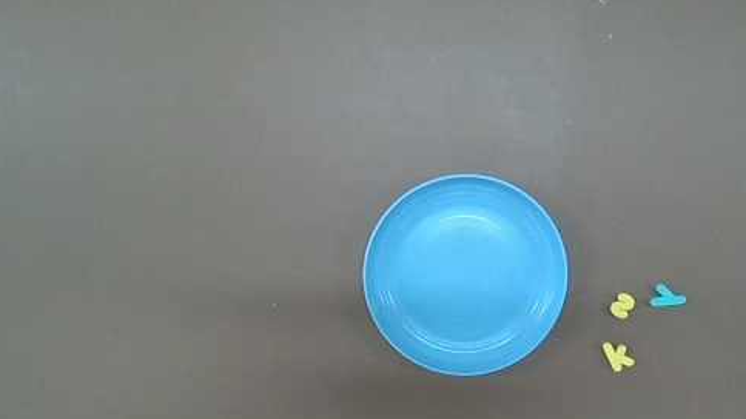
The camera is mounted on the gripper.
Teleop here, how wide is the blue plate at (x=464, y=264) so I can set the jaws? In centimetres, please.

It measures about 19.5 centimetres.

